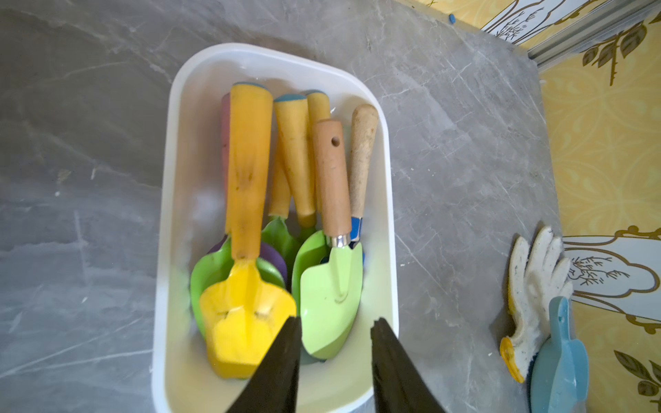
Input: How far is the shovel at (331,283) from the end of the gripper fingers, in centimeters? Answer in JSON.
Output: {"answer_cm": 8.2}
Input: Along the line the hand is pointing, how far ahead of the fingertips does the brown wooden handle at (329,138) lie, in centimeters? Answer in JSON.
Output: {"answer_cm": 10.1}
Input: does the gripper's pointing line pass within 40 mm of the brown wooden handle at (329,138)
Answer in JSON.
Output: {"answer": false}
